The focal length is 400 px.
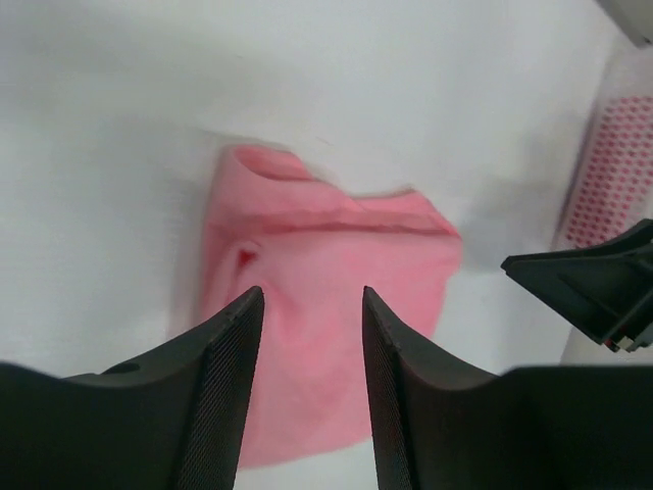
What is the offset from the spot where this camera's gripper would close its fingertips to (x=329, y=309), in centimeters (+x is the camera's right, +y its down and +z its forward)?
(0.8, 2.9, 15.1)

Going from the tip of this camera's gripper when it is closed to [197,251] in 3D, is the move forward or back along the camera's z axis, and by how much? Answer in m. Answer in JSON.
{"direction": "forward", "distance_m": 0.087}

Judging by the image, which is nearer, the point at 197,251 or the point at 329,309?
the point at 197,251

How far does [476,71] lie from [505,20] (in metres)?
0.057

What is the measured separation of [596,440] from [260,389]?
28.4 centimetres

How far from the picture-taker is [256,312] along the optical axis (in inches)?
5.20

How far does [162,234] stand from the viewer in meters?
0.221

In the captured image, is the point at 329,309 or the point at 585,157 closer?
the point at 329,309

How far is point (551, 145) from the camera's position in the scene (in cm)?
47.6

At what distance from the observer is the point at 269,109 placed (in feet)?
0.786

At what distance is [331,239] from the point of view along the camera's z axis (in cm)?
28.3

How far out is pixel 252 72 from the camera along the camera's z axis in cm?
22.7

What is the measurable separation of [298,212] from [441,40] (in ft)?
0.601

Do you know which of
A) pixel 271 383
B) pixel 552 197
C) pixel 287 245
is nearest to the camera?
pixel 287 245

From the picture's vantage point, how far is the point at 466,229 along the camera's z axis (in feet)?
1.348

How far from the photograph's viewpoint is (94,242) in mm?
201

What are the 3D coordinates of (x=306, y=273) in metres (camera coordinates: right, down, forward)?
(-0.014, 0.017, 0.277)

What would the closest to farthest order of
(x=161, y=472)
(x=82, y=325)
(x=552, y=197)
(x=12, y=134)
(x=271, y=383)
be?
(x=161, y=472) < (x=12, y=134) < (x=82, y=325) < (x=271, y=383) < (x=552, y=197)

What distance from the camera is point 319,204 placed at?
275 millimetres

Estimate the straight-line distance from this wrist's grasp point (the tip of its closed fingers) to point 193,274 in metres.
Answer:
0.115

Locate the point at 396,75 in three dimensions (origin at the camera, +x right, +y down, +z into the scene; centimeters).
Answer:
(5.1, -12.8, 29.4)

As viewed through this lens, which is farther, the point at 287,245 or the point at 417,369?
the point at 287,245

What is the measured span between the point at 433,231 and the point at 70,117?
0.279m

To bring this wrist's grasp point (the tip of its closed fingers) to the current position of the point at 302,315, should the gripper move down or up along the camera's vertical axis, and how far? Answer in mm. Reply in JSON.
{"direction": "down", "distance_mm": 32}

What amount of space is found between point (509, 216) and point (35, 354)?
1.483ft

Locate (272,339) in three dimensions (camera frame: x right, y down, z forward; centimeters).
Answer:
(-3.8, 6.4, 28.4)

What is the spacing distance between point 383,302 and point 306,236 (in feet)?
0.488
